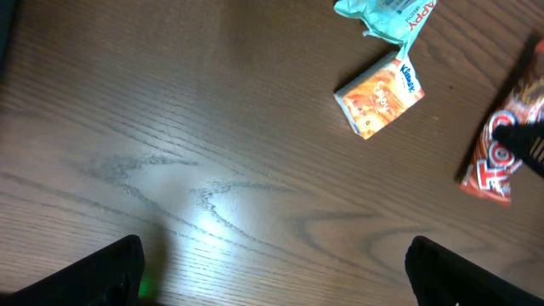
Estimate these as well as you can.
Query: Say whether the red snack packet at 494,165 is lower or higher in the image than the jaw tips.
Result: The red snack packet at 494,165 is higher in the image.
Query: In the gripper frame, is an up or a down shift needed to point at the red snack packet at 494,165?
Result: To aim directly at the red snack packet at 494,165, the end effector must shift, in its own frame, down.
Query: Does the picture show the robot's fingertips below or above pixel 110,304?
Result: The robot's fingertips appear above pixel 110,304 in the picture.
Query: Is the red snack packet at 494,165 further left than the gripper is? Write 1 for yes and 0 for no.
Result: 0
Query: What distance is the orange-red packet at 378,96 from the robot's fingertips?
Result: I'd put it at 8.3 in.
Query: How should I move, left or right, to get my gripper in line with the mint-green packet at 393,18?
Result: The mint-green packet at 393,18? right.
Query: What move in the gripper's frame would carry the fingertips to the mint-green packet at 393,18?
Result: Go 4.0 in right, 2.9 in up and 7.3 in forward.
